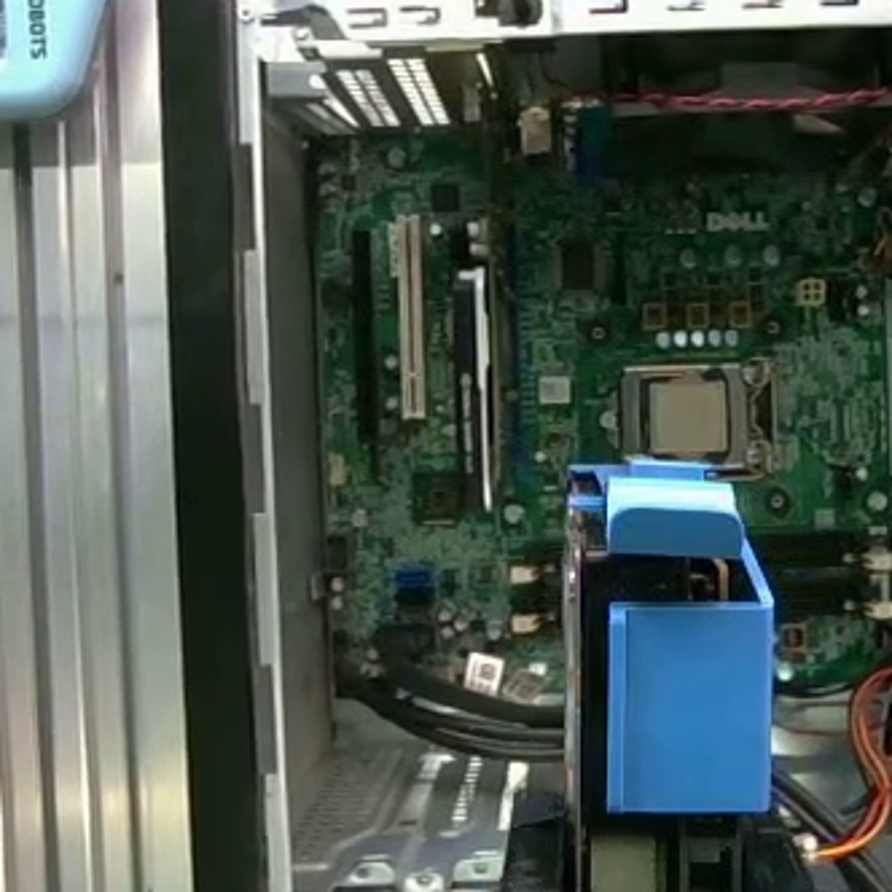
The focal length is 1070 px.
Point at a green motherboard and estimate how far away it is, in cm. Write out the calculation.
Location: (536, 318)
Opposite edges: (326, 419), (887, 400)
Span in pixels = √((887 - 326)² + (419 - 400)²) = 561 px
Real span ≈ 24.1 cm
Depth = focal length × real span / span in pixels = 1070 × 24.1 / 561 = 46.0 cm
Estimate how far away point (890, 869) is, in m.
0.415
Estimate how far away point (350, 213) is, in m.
0.455
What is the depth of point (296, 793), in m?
0.395
